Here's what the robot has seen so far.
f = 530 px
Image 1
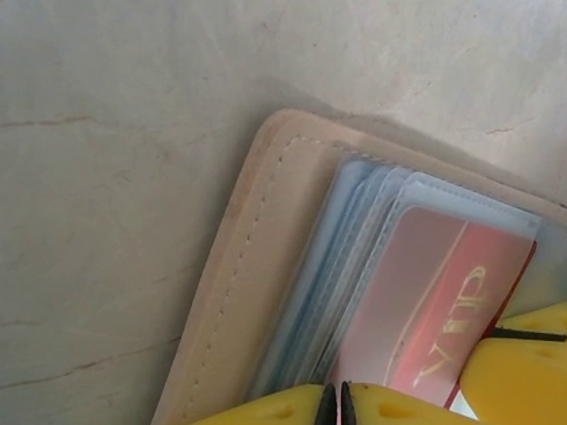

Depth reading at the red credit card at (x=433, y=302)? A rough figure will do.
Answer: 0.11 metres
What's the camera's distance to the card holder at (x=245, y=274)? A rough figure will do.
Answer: 0.08 metres
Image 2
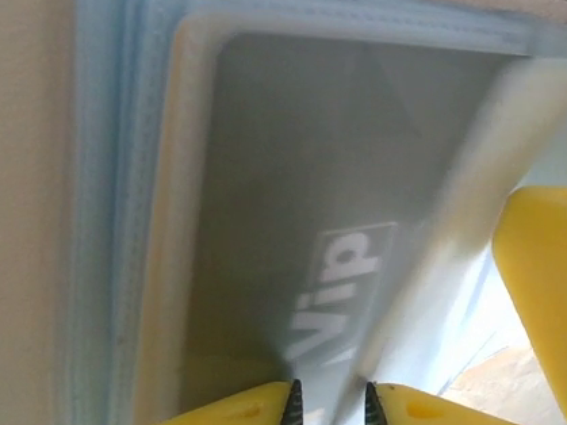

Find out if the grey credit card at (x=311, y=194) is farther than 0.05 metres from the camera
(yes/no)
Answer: Yes
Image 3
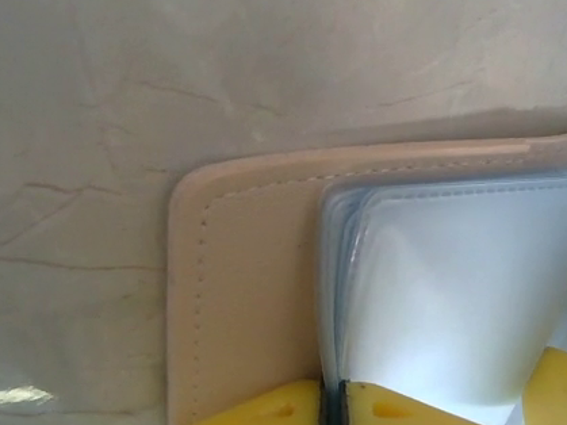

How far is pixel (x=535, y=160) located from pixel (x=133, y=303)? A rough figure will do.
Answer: 0.07 metres
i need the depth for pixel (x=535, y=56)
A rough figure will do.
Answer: 0.08 metres
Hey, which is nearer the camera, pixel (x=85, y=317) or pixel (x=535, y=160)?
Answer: Pixel (x=85, y=317)
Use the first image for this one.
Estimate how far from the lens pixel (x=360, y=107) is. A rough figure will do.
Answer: 0.08 metres
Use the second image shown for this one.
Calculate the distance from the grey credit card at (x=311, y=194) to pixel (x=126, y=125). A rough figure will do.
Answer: 0.03 metres
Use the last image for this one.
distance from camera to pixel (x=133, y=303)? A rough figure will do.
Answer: 0.07 metres
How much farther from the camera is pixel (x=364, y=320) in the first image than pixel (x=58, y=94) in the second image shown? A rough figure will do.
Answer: 0.04 metres
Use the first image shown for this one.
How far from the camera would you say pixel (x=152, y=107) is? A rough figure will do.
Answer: 0.06 metres
